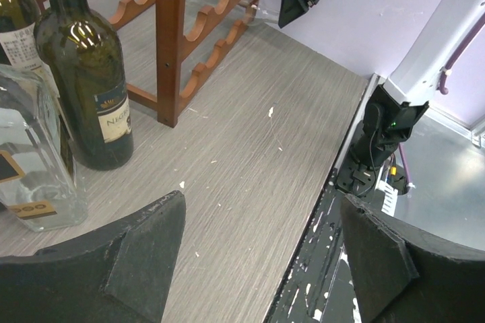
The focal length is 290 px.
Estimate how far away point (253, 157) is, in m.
0.497
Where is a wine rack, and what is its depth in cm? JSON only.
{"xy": [176, 44], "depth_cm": 35.9}
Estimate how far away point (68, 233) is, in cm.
35.1
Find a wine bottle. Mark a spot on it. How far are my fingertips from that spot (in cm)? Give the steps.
Where the fingertips would meet: at (261, 198), depth ≈ 14.9 cm
Wine bottle: at (79, 47), depth ≈ 26.4 cm
Forward = object depth - fingertip depth = 26.4 - 14.9 = 11.5 cm
Right of the fingertips ≈ -17.0 cm
Down from the fingertips ≈ -12.4 cm
Straight-line distance = √(forward² + right² + down²) = √(11.5² + (-17.0)² + (-12.4)²) = 24.0 cm
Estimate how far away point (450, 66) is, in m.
0.398
